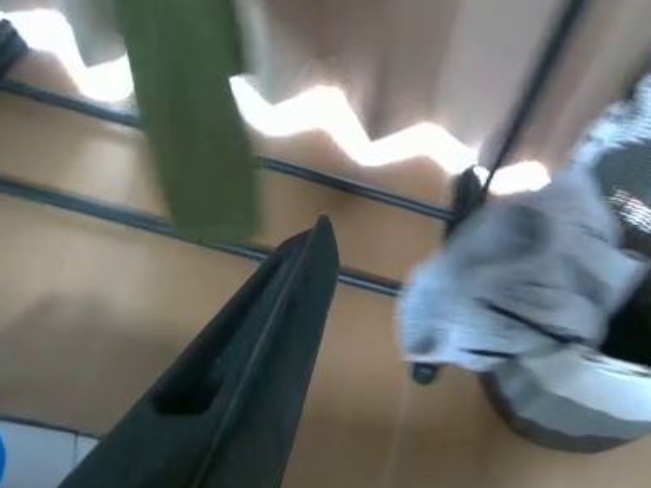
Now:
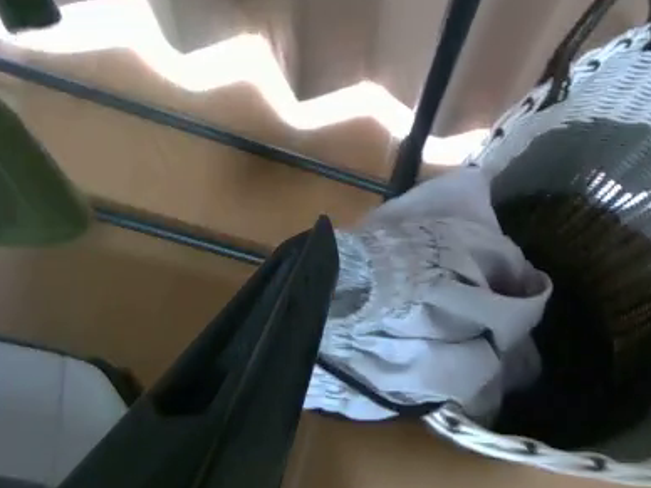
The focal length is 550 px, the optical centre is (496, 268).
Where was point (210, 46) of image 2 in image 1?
[293, 97]
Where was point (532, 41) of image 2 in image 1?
[577, 80]
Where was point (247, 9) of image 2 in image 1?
[329, 64]
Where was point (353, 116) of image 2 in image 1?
[412, 155]
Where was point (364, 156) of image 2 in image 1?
[427, 188]
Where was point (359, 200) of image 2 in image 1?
[426, 225]
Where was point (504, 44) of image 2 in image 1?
[552, 85]
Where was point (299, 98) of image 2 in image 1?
[371, 138]
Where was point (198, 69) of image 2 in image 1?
[284, 117]
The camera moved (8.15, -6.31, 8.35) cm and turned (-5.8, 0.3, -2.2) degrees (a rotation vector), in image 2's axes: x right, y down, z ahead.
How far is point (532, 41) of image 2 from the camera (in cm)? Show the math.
Same point in image 1: (577, 80)
Lens distortion: small
Without the rotation = (577, 80) rotated by (5.8, -0.3, 2.2) degrees = (586, 19)
Parallax in x = 586 - 532 = 54 px
Pixels from centre = 586 - 496 = 90 px
Depth = (focal length × move right - pixels from centre × move ahead) / parallax = (550 × 8.15 - 90 × 8.35) / 54 = (4482.5 - 751.5) / 54 = 3731 / 54 = 69.1 cm
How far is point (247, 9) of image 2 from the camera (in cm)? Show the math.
Same point in image 1: (329, 64)
Lens distortion: small
Without the rotation = (329, 64) rotated by (5.8, -0.3, 2.2) degrees = (328, -9)
Parallax in x = 328 - 247 = 81 px
Pixels from centre = 328 - 496 = -168 px
Depth = (focal length × move right - pixels from centre × move ahead) / parallax = (550 × 8.15 - (-168) × 8.35) / 81 = (4482.5 - (-1402.8)) / 81 = 5885.3 / 81 = 72.7 cm
